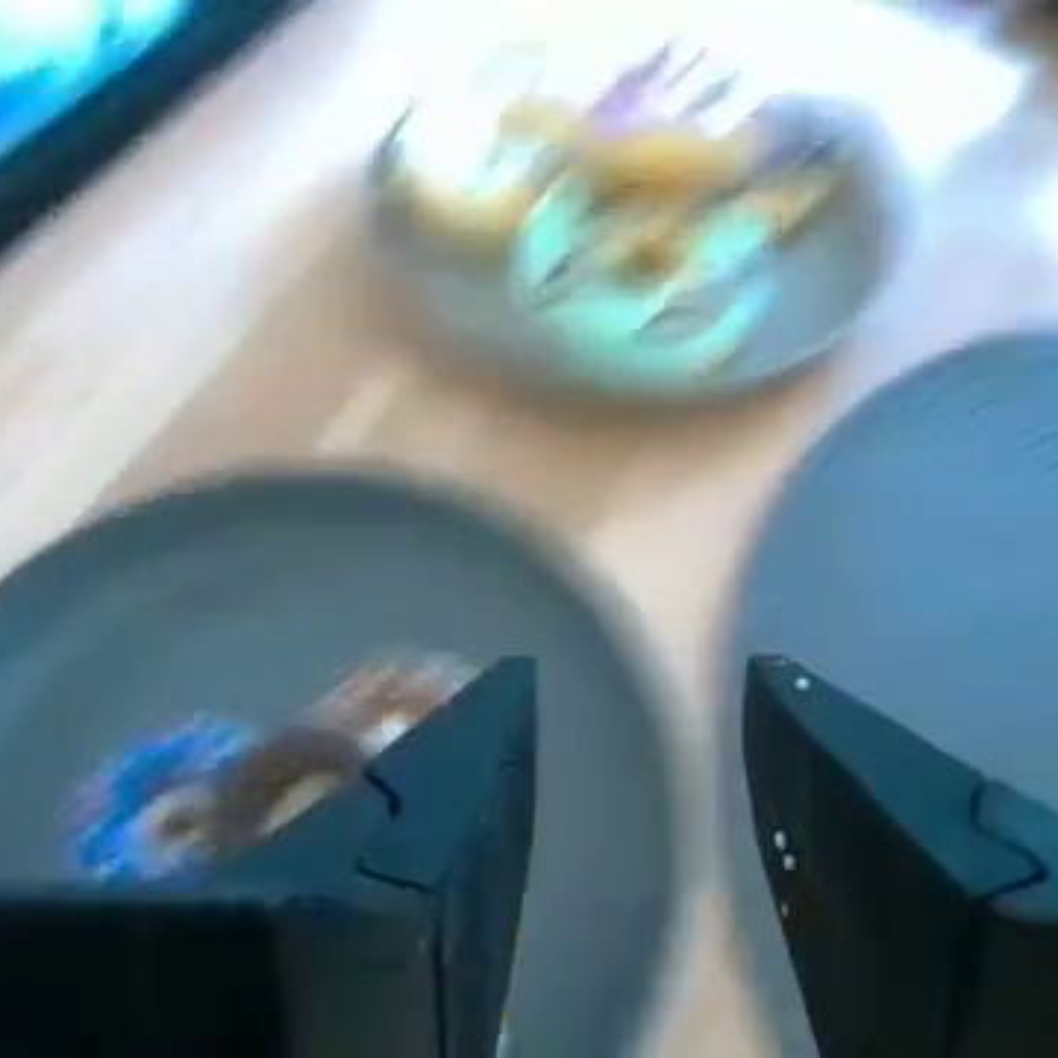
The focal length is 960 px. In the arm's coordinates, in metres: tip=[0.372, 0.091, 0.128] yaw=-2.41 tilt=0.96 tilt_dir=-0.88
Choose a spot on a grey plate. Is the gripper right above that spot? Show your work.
Grey plate: pixel (210, 603)
Where the gripper would land: (572, 950)
Error right in the image ≈ -0.097 m
Error up in the image ≈ 0.086 m
Image right, in the arm's axes = (cos(yaw), sin(yaw)) = (cos(-2.41), sin(-2.41)) = (-0.744, -0.668)
Image up, in the arm's axes = (-sin(yaw), cos(yaw)) = (0.668, -0.744)
Move = error right × image right + error up × image up = -0.097 × (-0.744, -0.668) + 0.086 × (0.668, -0.744) = (0.130, 0.001) m
Target = tip + move = (0.372, 0.091) + (0.130, 0.001) = (0.502, 0.092) m
Length of the move = √(0.130² + 0.001²) = 0.130 m
Lined up (within 0.02 m)? 0.130 ≥ 0.02, so no
